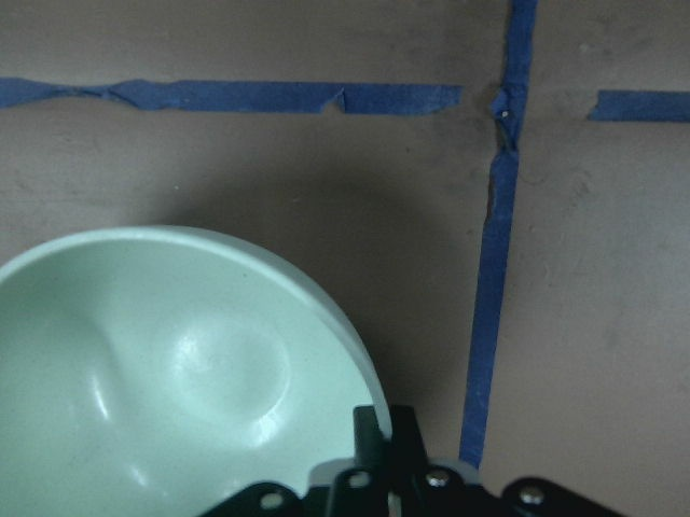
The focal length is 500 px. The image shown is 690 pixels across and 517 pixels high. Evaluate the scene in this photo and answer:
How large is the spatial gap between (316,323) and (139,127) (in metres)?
0.090

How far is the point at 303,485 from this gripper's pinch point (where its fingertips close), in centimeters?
4.6

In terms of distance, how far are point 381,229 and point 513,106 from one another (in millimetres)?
62

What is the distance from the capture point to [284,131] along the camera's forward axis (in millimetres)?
171

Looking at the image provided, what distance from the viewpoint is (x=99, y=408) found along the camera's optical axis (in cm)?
18.7

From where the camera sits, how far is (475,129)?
17.1 cm

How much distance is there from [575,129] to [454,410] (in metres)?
0.117

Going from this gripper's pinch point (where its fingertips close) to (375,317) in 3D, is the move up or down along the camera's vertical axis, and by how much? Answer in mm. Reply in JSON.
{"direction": "up", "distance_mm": 36}

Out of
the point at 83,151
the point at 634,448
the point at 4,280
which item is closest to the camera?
the point at 4,280

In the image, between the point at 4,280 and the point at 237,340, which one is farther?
the point at 237,340

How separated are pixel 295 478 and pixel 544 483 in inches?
4.21

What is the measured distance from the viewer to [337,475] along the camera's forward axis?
0.114m

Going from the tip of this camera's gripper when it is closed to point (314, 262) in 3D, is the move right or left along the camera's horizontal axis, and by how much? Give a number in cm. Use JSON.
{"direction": "left", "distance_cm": 2.5}

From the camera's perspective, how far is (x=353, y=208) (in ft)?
0.585

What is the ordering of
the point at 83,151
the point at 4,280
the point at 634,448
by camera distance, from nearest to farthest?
the point at 4,280
the point at 83,151
the point at 634,448

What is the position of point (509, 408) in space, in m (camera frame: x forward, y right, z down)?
(0.203, 0.064, 0.063)

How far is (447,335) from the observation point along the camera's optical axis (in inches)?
7.62

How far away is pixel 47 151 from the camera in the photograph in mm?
173

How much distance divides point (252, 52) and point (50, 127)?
75 mm

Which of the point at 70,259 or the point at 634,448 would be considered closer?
the point at 70,259

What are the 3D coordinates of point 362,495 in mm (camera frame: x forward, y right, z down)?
(108, 2, 52)

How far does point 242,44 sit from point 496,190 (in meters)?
0.099

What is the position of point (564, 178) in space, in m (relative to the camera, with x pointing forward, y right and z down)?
(0.176, 0.075, -0.027)

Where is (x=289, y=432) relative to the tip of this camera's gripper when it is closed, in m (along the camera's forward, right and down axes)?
(0.031, -0.035, 0.008)

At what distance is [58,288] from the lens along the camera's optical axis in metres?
0.165

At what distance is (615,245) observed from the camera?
18.3 cm
